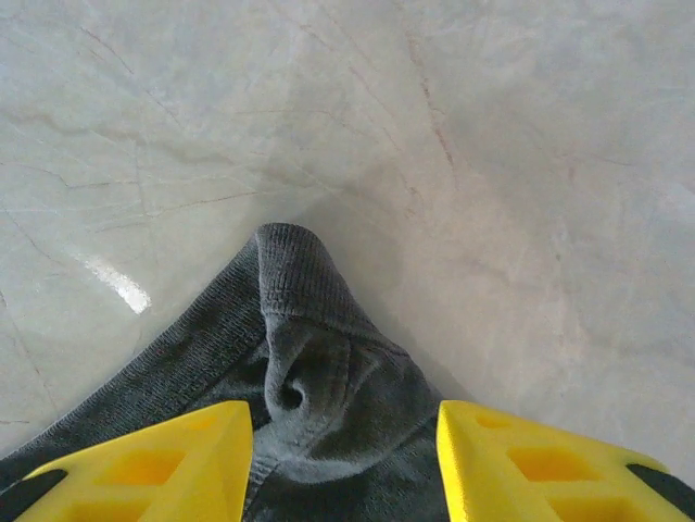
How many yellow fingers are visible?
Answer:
Two yellow fingers
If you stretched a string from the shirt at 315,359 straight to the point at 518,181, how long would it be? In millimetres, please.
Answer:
84
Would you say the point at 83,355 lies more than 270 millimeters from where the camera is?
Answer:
no
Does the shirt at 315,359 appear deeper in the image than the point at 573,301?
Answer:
no
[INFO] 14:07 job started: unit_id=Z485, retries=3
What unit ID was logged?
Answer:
Z485
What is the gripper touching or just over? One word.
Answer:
Fabric
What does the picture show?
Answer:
Two yellow gripper fingers are positioned over a piece of dark ribbed-edged fabric lying on a pale, scratched surface.
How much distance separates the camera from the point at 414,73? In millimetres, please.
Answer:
123
